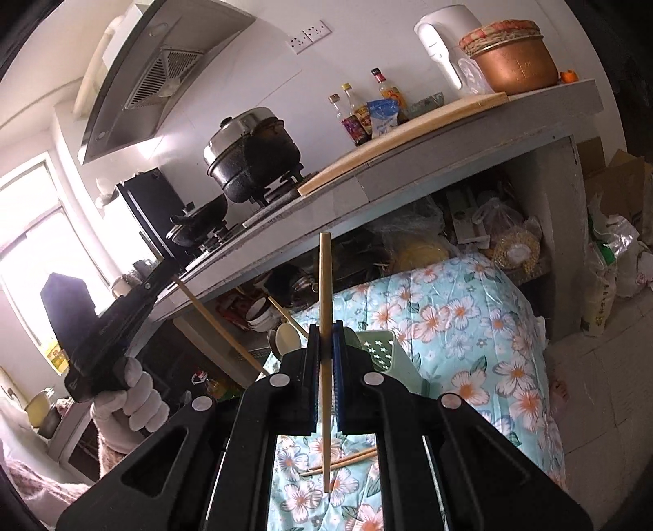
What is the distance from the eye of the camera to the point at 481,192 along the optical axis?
65.7 cm

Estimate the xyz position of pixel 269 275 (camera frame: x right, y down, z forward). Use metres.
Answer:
(-0.279, 0.026, 1.286)

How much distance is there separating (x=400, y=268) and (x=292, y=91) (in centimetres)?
80.8

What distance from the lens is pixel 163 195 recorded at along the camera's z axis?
1150 millimetres

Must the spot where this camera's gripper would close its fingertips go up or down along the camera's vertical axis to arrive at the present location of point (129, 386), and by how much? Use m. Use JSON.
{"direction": "down", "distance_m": 0.076}

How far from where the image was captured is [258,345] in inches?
39.68

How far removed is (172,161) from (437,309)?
57.34 inches

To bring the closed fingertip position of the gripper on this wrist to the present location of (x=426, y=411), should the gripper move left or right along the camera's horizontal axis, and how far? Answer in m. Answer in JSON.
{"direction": "right", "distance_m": 0.031}

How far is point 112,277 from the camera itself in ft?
4.278

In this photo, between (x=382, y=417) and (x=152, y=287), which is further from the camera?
(x=152, y=287)

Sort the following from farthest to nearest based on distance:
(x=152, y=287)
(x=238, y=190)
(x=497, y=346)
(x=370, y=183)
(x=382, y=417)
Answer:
(x=238, y=190) > (x=370, y=183) > (x=497, y=346) > (x=152, y=287) > (x=382, y=417)

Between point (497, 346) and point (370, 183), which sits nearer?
point (497, 346)

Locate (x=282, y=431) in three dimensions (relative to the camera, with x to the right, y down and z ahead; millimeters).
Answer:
(-13, 50, 66)

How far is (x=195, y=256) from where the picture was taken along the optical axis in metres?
0.919

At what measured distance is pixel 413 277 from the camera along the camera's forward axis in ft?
1.697

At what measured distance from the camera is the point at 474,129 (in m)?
0.320

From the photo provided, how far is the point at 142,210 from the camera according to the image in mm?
1018

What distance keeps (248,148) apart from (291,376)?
0.656 metres

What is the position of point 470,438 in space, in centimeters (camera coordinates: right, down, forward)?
(4.0, 4.6, 4.8)

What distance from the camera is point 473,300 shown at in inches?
14.96

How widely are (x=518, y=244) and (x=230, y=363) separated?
1226 millimetres

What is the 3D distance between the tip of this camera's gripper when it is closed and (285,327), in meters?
0.269

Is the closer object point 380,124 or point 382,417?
point 382,417

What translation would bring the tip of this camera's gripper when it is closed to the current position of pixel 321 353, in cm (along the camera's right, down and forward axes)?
(-0.2, 0.3, -1.6)

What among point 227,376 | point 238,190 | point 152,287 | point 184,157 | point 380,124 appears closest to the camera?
point 152,287

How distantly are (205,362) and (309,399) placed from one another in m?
1.420

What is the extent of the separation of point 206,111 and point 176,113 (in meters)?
0.216
